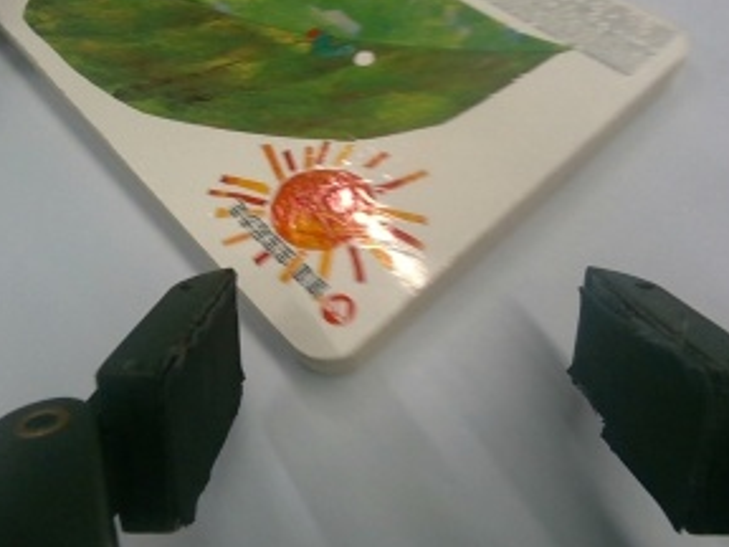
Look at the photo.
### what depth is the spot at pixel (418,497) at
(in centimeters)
10.0 cm

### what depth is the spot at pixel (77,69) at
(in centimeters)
15.1 cm

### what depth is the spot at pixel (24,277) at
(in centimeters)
13.1 cm

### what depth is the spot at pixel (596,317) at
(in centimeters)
8.5 cm

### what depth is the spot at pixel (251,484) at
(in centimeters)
10.3 cm

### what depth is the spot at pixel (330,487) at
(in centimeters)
10.2 cm

